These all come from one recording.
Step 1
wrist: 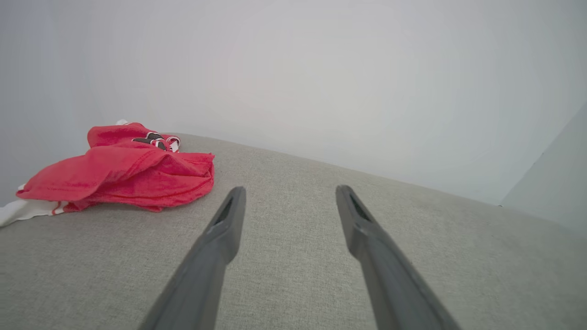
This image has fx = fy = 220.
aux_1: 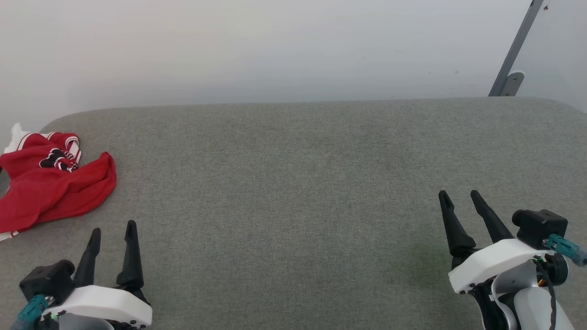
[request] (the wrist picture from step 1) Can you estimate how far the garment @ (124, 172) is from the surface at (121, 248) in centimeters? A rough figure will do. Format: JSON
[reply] {"answer_cm": 8}
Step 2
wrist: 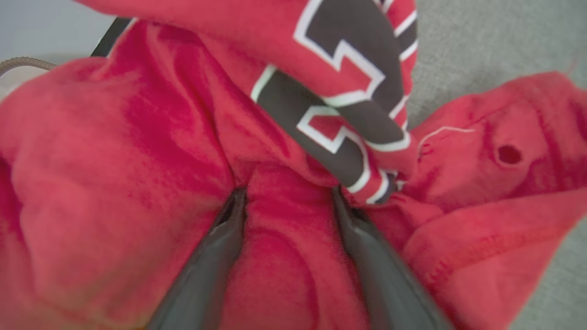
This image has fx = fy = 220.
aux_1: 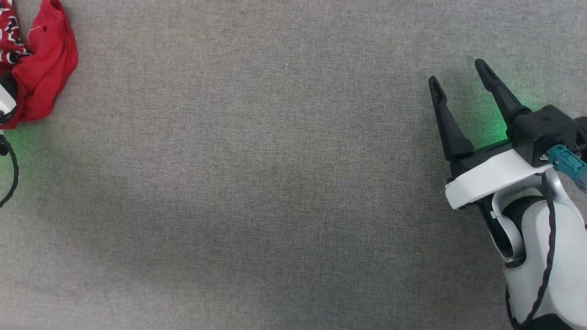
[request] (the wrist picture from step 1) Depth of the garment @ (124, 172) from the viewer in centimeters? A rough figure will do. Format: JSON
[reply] {"answer_cm": 23}
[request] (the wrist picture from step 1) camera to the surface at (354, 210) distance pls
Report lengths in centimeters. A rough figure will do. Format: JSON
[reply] {"answer_cm": 9}
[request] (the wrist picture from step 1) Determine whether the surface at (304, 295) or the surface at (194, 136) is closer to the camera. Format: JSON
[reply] {"answer": "surface at (304, 295)"}
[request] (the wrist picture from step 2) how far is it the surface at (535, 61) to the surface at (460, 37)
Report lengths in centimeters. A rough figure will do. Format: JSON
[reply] {"answer_cm": 4}
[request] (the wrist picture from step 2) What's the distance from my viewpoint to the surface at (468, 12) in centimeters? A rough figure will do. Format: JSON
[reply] {"answer_cm": 11}
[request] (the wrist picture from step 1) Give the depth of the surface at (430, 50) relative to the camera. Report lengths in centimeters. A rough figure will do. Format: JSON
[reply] {"answer_cm": 52}
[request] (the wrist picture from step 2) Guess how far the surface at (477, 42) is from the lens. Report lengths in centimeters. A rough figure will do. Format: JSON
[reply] {"answer_cm": 11}
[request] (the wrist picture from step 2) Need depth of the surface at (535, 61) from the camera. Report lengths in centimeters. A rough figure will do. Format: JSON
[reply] {"answer_cm": 11}
